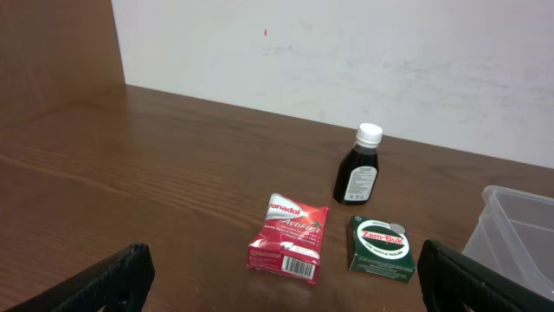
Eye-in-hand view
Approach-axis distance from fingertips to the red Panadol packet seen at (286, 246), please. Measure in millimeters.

Approx. 132 millimeters.

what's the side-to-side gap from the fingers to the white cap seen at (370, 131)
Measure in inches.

4.3 inches to the right.

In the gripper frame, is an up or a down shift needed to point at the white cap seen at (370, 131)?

Down.

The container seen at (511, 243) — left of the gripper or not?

No.

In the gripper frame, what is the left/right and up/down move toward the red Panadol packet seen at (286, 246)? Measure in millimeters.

7 millimeters to the right, then 122 millimeters down.

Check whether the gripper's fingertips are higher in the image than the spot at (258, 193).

No.

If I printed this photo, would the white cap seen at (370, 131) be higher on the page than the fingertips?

Yes.

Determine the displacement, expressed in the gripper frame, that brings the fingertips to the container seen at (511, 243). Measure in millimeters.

180 millimeters to the right, then 83 millimeters down, then 93 millimeters forward.

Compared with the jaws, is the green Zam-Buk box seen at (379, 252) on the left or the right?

Right.

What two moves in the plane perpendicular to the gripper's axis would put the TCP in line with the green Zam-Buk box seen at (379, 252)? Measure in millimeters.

103 millimeters to the right, then 142 millimeters down.

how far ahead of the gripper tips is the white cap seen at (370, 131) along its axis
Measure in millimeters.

Approx. 244 millimeters.

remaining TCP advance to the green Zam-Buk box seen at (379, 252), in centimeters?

Approx. 14.3 centimeters.

